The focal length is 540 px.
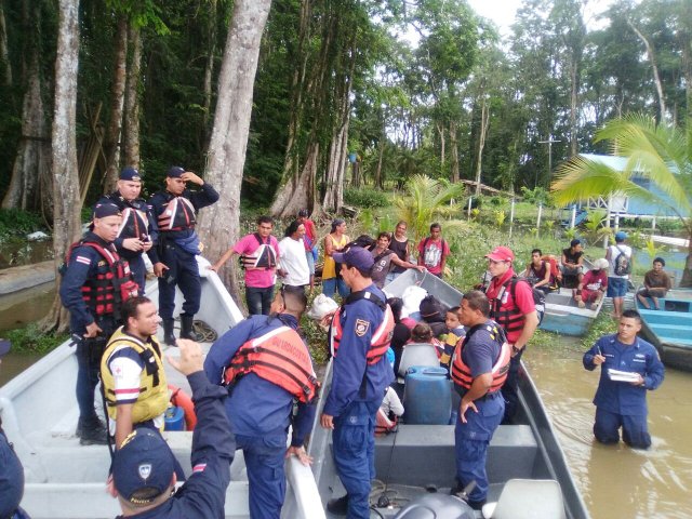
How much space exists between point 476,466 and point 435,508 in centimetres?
100

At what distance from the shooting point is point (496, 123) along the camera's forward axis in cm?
3859

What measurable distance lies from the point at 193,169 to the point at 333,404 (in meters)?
18.2

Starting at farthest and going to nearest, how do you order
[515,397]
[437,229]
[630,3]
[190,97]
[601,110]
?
[601,110], [630,3], [190,97], [437,229], [515,397]

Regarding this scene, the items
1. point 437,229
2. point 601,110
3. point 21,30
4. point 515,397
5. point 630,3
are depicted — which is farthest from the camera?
point 601,110

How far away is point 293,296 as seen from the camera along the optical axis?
2586mm

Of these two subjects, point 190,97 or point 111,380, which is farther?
point 190,97

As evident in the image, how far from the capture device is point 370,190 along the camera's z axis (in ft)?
99.7

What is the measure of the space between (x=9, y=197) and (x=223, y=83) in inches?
458

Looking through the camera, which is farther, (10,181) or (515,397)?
(10,181)

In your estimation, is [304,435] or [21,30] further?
[21,30]

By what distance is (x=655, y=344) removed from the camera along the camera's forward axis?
740 centimetres

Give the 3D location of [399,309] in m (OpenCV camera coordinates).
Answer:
(0.55, 0.51, 5.49)

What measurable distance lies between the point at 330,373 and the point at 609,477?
292cm

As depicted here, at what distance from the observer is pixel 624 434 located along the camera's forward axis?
201 inches

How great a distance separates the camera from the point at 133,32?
462 inches

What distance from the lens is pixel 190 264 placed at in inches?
184

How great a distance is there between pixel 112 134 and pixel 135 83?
2095mm

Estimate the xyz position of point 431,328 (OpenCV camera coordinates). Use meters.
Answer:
(0.88, 0.70, 5.49)

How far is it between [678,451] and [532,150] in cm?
3579

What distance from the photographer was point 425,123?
148ft

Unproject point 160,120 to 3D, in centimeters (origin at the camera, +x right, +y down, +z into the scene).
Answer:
(-653, -489, 1892)

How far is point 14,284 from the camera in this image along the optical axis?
10.4 m
